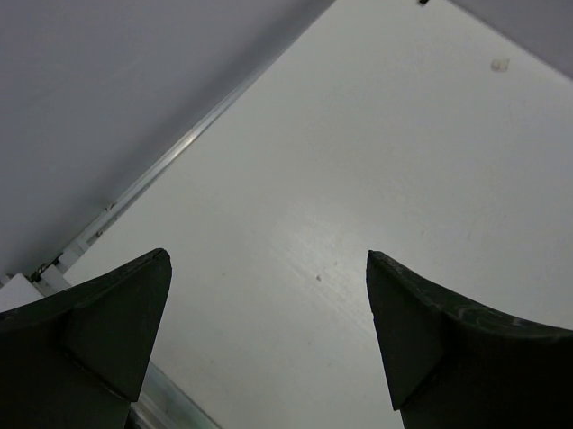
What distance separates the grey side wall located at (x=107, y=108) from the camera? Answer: approximately 38 cm
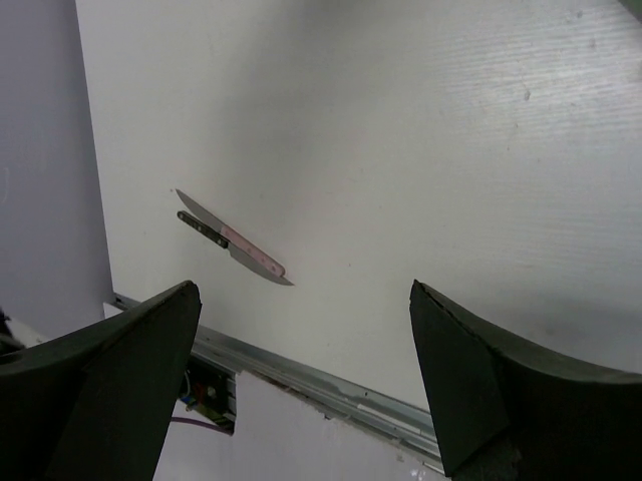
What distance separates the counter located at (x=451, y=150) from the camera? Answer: approximately 33 cm
